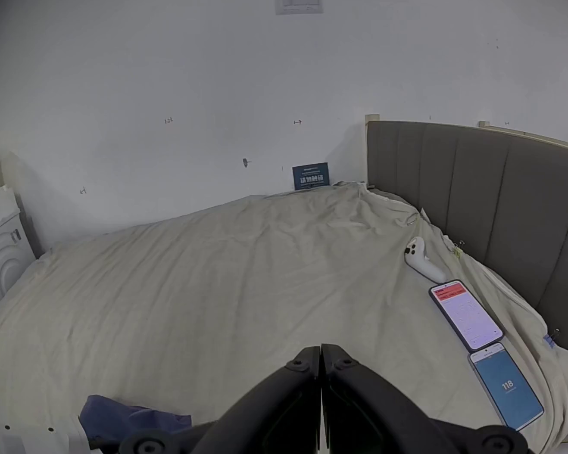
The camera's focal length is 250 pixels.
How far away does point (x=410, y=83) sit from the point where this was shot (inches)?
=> approximately 40.7 inches
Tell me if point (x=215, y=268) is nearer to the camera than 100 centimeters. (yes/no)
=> yes
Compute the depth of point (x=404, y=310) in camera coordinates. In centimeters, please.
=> approximately 38.9 centimeters
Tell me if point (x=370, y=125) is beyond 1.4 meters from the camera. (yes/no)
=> no
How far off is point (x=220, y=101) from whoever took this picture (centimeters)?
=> approximately 104.1 centimeters
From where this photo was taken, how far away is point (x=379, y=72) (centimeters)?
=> approximately 101.4 centimeters
